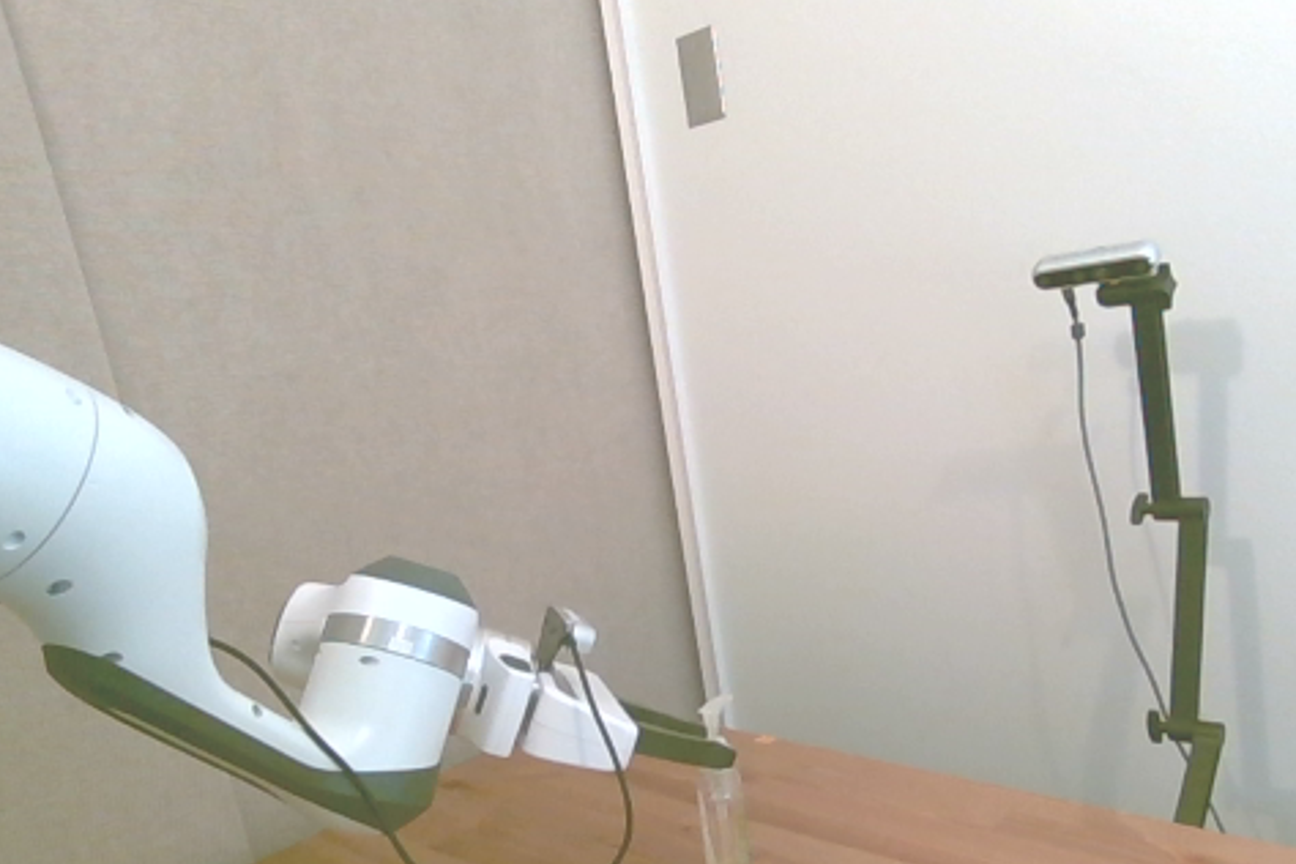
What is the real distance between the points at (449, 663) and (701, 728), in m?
0.267
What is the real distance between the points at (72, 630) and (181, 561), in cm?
5.8
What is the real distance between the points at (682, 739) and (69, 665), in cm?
42.9
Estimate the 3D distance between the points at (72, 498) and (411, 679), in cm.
23.8
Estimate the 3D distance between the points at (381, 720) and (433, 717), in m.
0.035
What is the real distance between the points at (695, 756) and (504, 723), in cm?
16.6
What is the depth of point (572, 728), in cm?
76.2
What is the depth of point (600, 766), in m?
0.768
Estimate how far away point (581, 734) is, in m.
0.763
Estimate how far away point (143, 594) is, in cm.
53.3
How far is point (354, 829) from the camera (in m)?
0.681
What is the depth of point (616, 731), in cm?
76.9
